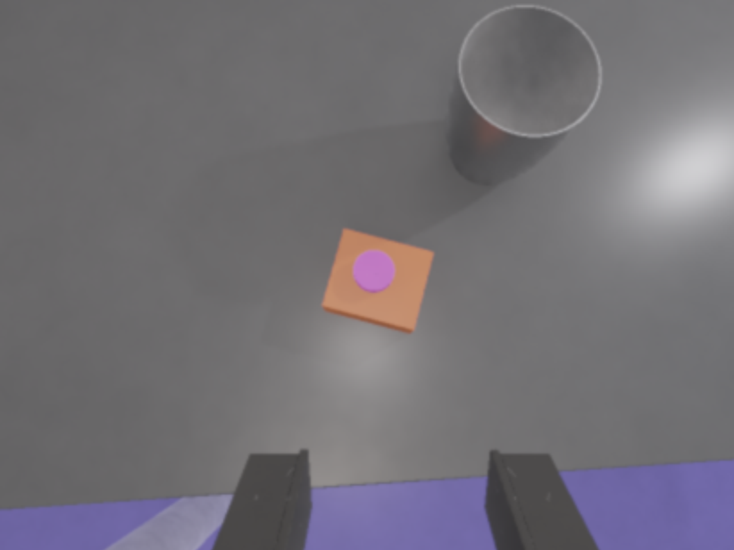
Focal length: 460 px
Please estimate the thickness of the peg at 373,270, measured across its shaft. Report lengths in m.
0.032m
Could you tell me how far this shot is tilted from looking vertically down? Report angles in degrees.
13 deg
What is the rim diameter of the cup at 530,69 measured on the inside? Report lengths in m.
0.094m
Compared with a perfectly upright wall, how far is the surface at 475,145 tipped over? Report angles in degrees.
3 deg
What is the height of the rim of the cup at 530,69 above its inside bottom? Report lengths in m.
0.110m
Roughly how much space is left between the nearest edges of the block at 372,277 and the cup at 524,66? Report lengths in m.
0.074m
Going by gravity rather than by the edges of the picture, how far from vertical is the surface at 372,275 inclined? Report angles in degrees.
90 deg
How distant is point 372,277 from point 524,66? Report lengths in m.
0.209m
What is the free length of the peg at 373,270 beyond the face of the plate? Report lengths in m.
0.010m
